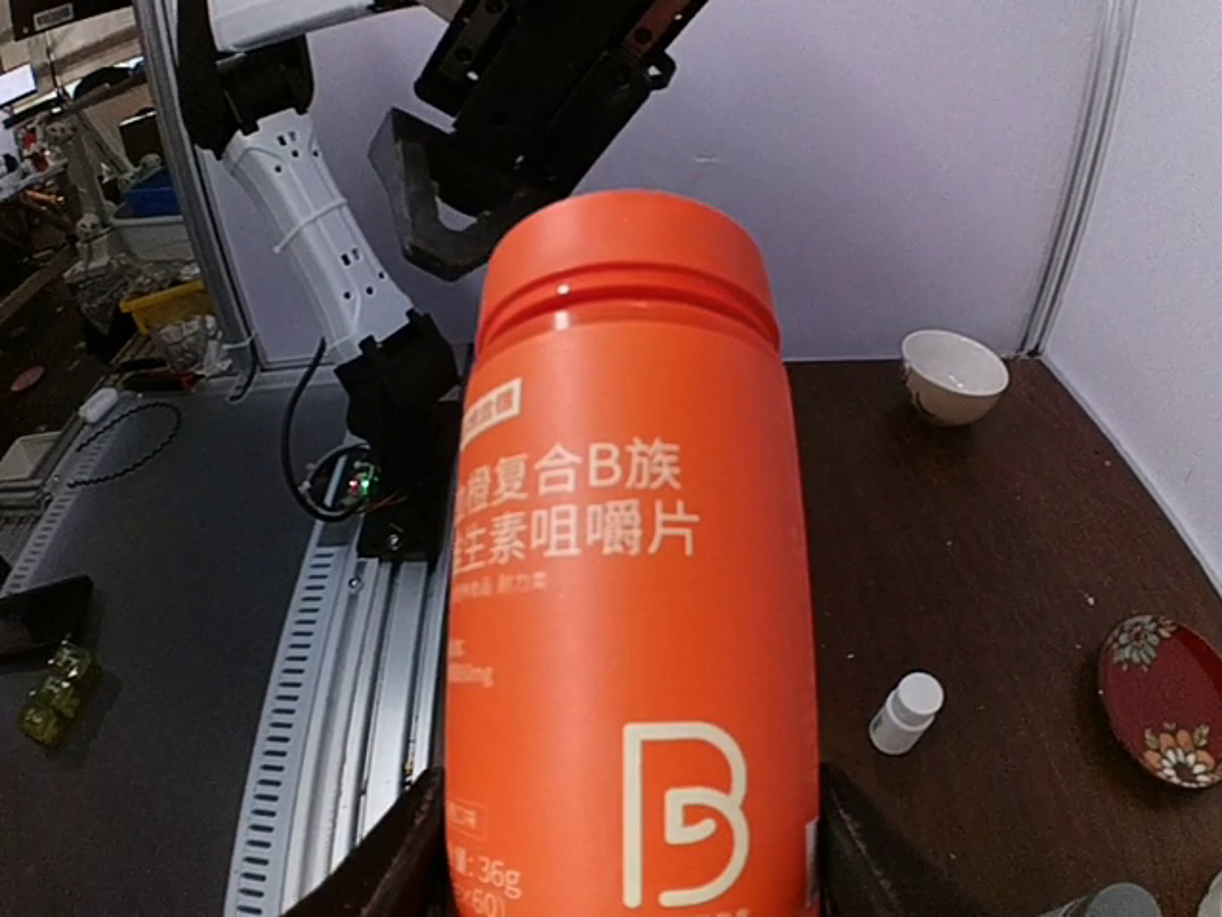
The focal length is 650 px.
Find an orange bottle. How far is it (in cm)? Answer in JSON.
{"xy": [634, 736], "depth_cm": 6.4}
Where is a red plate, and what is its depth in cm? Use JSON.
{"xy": [1159, 673], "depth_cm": 37.2}
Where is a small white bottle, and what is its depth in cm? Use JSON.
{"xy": [913, 702], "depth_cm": 33.4}
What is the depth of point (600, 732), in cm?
6.4
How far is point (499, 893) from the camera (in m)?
0.060
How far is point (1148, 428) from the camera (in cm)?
56.3
